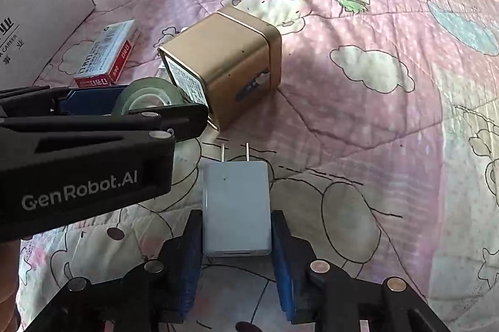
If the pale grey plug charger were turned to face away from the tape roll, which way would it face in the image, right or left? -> right
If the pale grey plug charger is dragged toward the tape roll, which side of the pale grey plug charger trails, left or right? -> right
